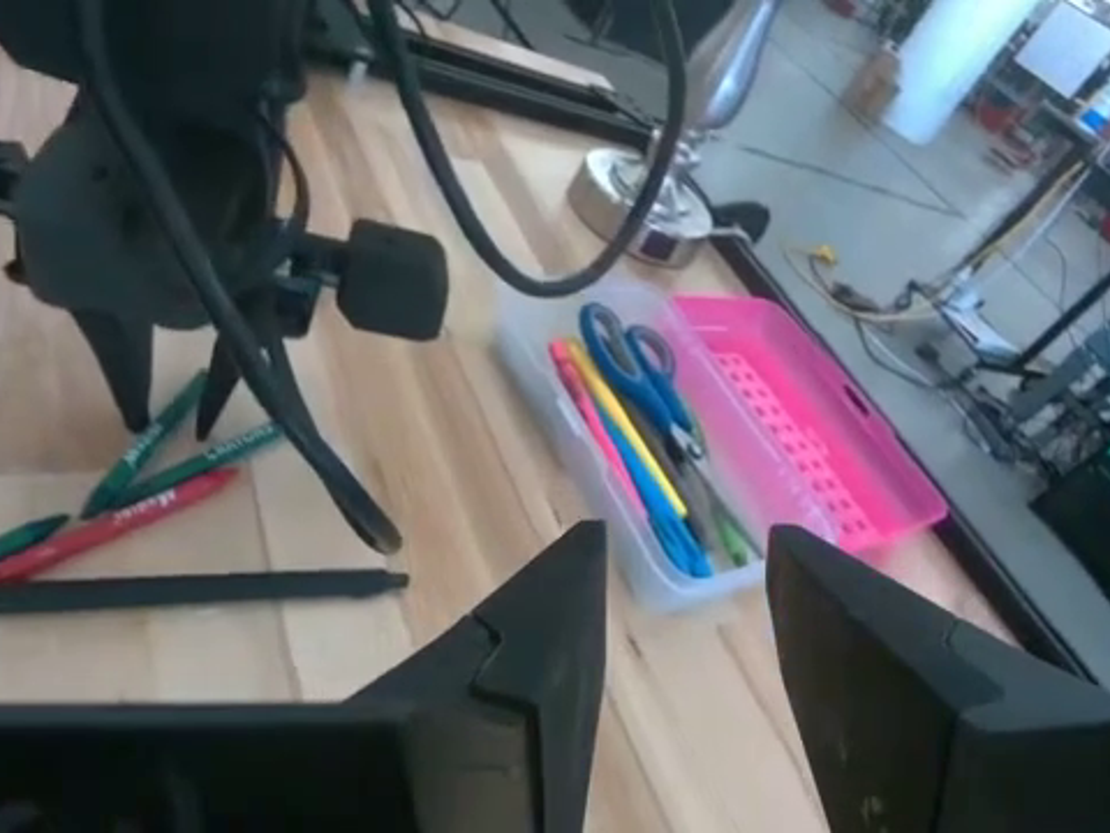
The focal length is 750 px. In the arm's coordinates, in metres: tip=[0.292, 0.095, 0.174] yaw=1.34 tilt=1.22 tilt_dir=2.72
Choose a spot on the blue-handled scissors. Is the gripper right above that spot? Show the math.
Blue-handled scissors: pixel (630, 350)
Going straight down, the gripper lands: below the image
Error right in the image ≈ 0.093 m
Error up in the image ≈ 0.308 m
Image right, in the arm's axes = (cos(yaw), sin(yaw)) = (cos(1.34), sin(1.34)) = (0.229, 0.973)
Image up, in the arm's axes = (-sin(yaw), cos(yaw)) = (-0.973, 0.229)
Move = error right · image right + error up · image up = 0.093 · (0.229, 0.973) + 0.308 · (-0.973, 0.229) = (-0.278, 0.161) m
New position = tip + move = (0.292, 0.095) + (-0.278, 0.161) = (0.014, 0.256) m
Length of the move = √((-0.278)² + 0.161²) = 0.321 m
Lined up (within 0.02 m)? 0.321 ≥ 0.02, so no
